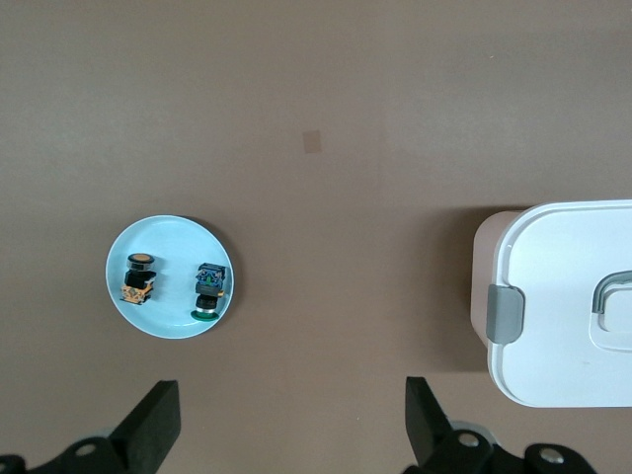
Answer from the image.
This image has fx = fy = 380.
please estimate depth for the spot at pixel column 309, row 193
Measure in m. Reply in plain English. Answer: The spot at pixel column 309, row 193 has a depth from the camera of 0.541 m.
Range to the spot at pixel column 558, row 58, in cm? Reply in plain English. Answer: The z-distance from the camera to the spot at pixel column 558, row 58 is 50.5 cm.
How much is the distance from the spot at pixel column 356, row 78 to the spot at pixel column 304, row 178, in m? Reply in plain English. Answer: Taking depth into account, the spot at pixel column 356, row 78 and the spot at pixel column 304, row 178 are 0.150 m apart.
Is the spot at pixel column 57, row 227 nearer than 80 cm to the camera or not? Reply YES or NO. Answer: YES.
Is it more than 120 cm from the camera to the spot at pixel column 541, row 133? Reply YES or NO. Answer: NO.
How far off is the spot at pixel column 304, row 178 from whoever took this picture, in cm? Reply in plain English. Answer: The camera sees the spot at pixel column 304, row 178 at a depth of 53.7 cm.
